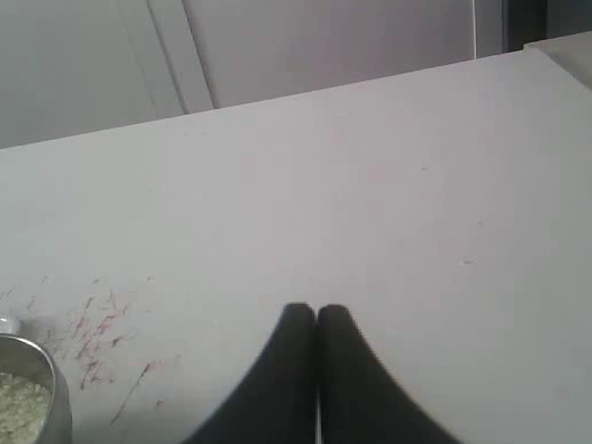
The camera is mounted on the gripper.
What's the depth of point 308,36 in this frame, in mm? 1062 mm
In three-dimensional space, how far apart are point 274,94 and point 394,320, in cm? 81.7 cm
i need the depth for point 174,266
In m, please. 0.483 m
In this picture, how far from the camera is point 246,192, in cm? 56.7 cm
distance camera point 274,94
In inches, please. 44.3 in
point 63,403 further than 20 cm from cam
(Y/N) Y
